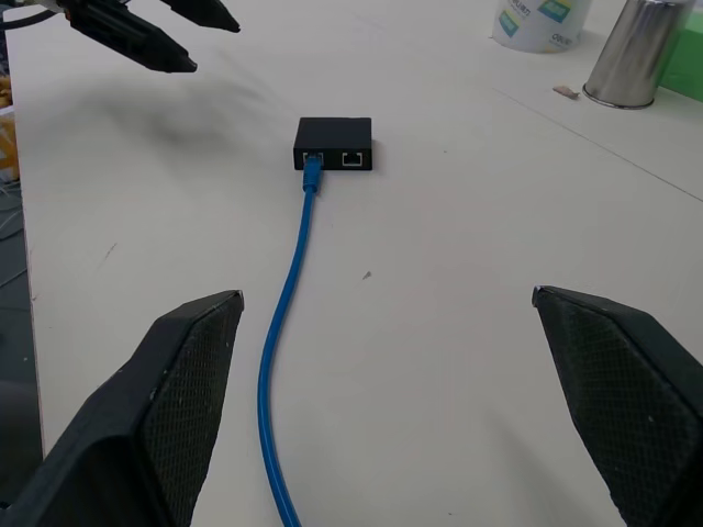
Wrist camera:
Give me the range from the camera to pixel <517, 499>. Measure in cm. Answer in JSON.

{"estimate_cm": 14.6}

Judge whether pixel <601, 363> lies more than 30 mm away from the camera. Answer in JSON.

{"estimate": true}

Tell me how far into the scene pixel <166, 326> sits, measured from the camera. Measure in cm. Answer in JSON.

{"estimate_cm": 7.5}

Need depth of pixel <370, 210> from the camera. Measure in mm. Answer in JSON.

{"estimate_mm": 270}

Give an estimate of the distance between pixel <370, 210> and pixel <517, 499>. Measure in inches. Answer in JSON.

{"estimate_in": 6.8}

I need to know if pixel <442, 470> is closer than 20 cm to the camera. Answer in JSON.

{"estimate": true}

